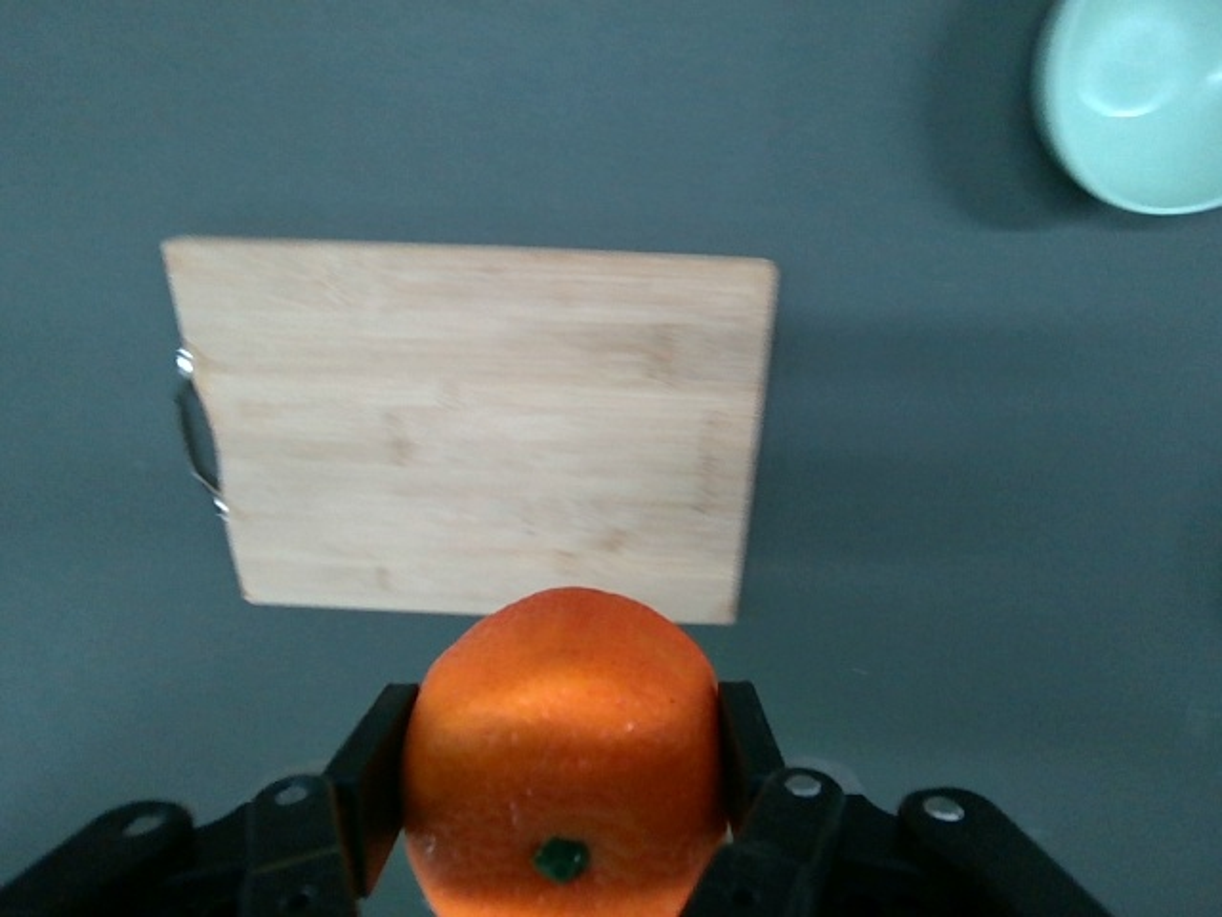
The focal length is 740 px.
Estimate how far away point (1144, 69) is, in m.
0.353
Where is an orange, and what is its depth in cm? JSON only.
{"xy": [562, 765], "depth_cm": 12.6}
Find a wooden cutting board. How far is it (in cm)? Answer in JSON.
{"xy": [461, 430], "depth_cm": 43.8}
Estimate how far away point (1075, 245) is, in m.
0.397
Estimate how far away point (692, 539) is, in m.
0.469
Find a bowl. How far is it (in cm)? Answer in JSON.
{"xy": [1127, 67], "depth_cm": 35.3}
